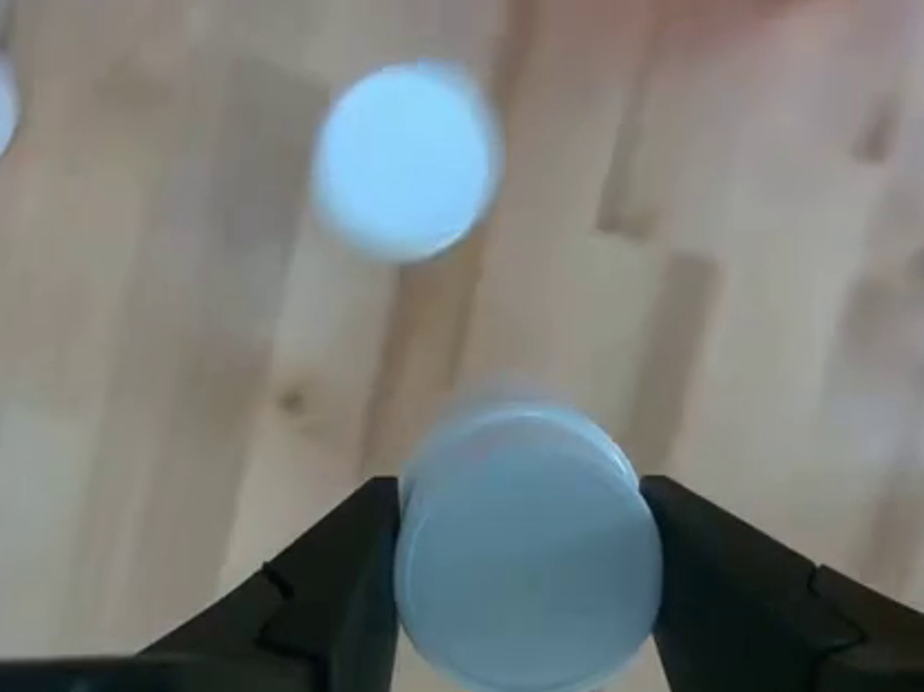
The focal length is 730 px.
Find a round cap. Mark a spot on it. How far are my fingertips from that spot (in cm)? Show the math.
Where the fingertips would meet: pixel (536, 520), depth ≈ 10.9 cm
Round cap: pixel (410, 140), depth ≈ 14.3 cm
Ahead = object depth - fingertip depth = 14.3 - 10.9 = 3.4 cm
Right of the fingertips ≈ -2.2 cm
Down from the fingertips ≈ -7.0 cm
Distance = sqrt(ahead^2 + right^2 + down^2) = sqrt(3.4^2 + (-2.2)^2 + (-7.0)^2) = 8.1 cm
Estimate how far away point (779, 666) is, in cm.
6.8
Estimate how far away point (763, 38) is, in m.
0.220
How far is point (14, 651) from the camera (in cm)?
21.5
